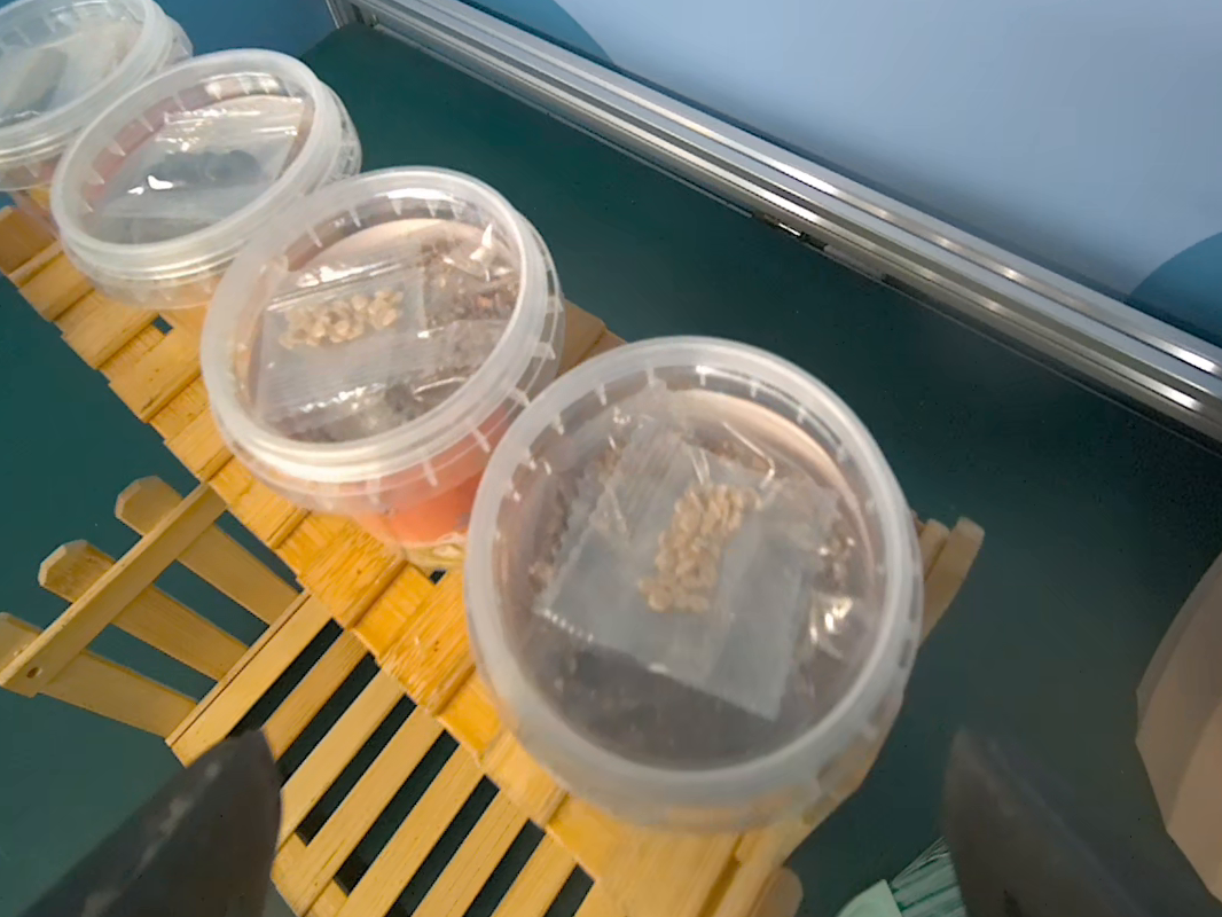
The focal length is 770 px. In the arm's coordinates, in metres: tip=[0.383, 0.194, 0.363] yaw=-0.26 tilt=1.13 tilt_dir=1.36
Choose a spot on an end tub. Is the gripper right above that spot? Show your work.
End tub: at (690, 587)
Going straight down, the gripper lands at: (611, 803)
Error right in the picture ≈ 0.012 m
Error up in the picture ≈ 0.028 m
Picture right, in the arm's axes = (cos(yaw), sin(yaw)) = (cos(-0.26), sin(-0.26)) = (0.966, -0.257)
Picture up, in the arm's axes = (-sin(yaw), cos(yaw)) = (0.257, 0.966)
Move = error right × picture right + error up × picture up = 0.012 × (0.966, -0.257) + 0.028 × (0.257, 0.966) = (0.019, 0.024) m
Target = tip + move = (0.383, 0.194) + (0.019, 0.024) = (0.402, 0.218) m
Length of the move = √(0.019² + 0.024²) = 0.031 m
Lined up (within 0.02 m)? 0.031 ≥ 0.02, so no
